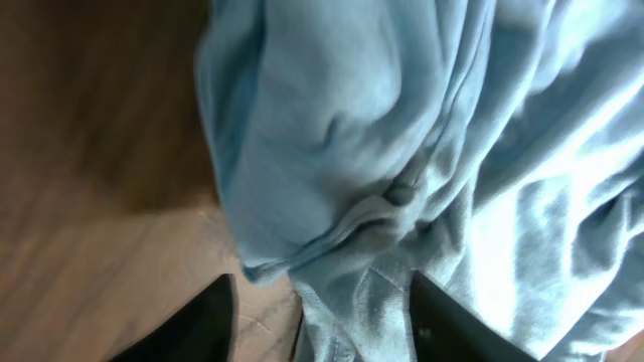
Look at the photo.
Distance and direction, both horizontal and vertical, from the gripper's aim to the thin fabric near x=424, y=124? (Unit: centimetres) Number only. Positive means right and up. +3.5, +4.2
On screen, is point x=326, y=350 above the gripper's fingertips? no
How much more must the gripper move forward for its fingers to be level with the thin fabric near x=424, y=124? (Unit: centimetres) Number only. 3.6
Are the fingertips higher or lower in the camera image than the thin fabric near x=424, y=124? lower
